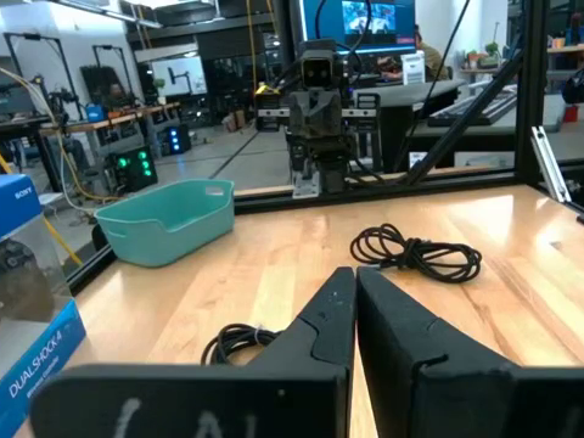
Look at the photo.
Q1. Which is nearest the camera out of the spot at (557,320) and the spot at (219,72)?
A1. The spot at (557,320).

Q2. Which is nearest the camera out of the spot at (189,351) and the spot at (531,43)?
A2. The spot at (189,351).

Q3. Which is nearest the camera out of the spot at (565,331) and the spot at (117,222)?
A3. The spot at (565,331).

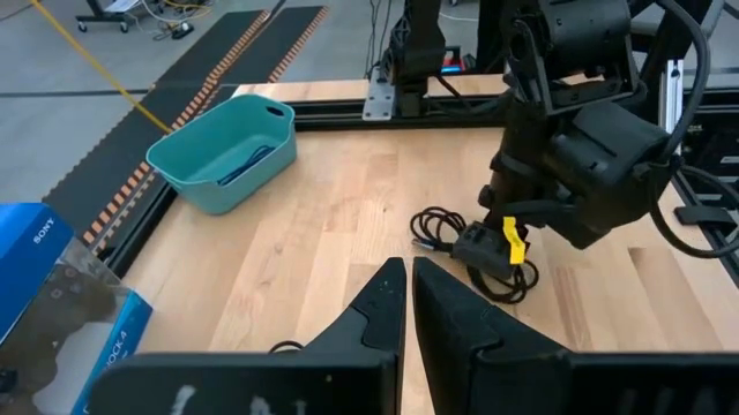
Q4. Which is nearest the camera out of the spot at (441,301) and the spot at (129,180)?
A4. The spot at (441,301).

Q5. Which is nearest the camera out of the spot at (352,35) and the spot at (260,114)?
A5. The spot at (260,114).

